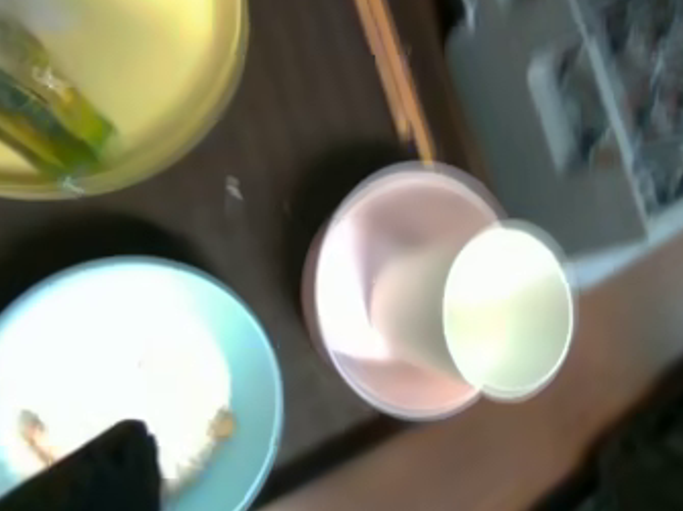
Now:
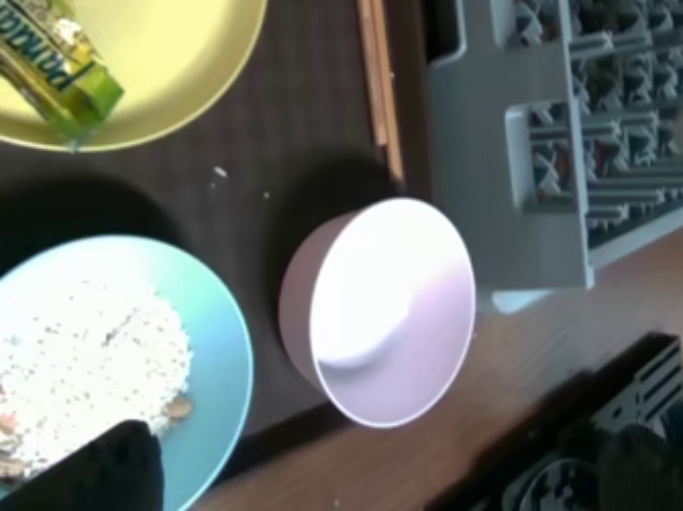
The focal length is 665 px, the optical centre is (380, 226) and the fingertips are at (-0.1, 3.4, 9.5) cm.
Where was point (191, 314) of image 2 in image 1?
[224, 334]
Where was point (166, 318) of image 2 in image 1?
[200, 340]
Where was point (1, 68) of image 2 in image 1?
out of view
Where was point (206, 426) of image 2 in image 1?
[248, 441]
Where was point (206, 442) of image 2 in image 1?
[249, 457]
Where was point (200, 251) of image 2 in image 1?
[223, 271]
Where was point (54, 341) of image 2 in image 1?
[87, 373]
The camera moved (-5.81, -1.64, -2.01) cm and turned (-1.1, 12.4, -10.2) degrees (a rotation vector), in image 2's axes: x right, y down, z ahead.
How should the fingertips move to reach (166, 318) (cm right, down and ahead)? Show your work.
In image 1: (200, 340)
Lens distortion: small
Without the rotation = (200, 340) rotated by (1.1, -12.4, 10.2) degrees = (16, 287)
Disparity in x = 16 − 166 = -150 px
Pixels from centre = 16 − 380 = -364 px
Depth = (focal length × move right − pixels from centre × move ahead) / disparity = (665 × (-5.81) − (-364) × (-2.01)) / (-150) = (-3863.65 − 731.64) / (-150) = -4595.29 / (-150) = 30.6 cm
Right of the camera = (x − centre x) × depth / focal length = (166 − 380) × 30.6 / 665 = -9.8 cm
Down from the camera = (y − centre y) × depth / focal length = (318 − 226) × 30.6 / 665 = 4.2 cm
From the fingertips = (right, down, depth) − fingertips = (-9.8, 4.2, 30.6) − (-0.1, 3.4, 9.5) = (-9.7, 0.8, 21.1) cm
Between the fingers? no
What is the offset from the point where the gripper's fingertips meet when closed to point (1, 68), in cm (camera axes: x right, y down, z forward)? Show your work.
In image 1: out of view, so can't triangulate
Depth by eye ≈ 24.3 cm
Right of the camera ≈ -14.0 cm
Down from the camera ≈ -5.9 cm
From the fingertips = (right, down, depth) − fingertips = (-14.0, -5.9, 24.3) − (-0.1, 3.4, 9.5) = (-13.9, -9.3, 14.8) cm
Between the fingers? no
